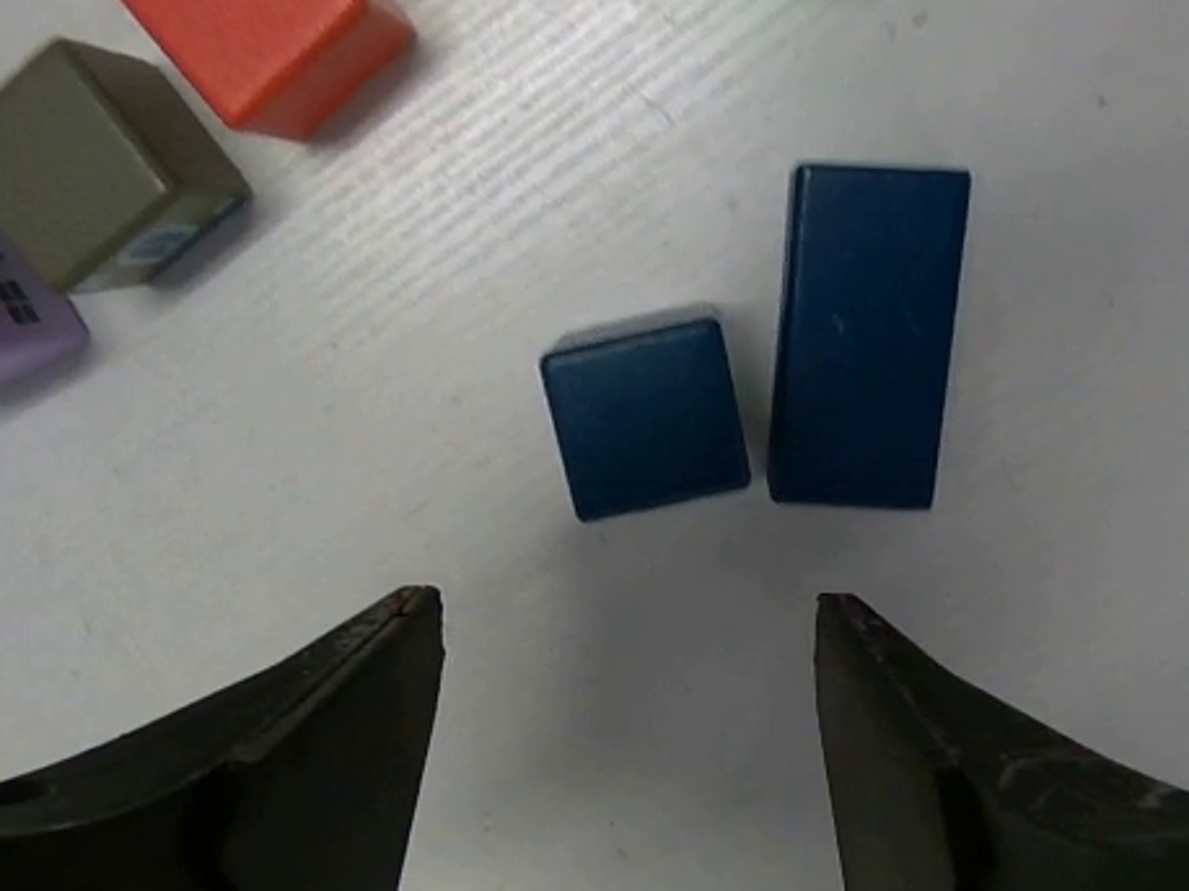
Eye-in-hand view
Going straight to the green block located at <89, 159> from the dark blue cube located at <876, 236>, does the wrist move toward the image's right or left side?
Left.
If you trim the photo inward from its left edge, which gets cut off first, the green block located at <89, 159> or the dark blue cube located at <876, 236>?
The green block.
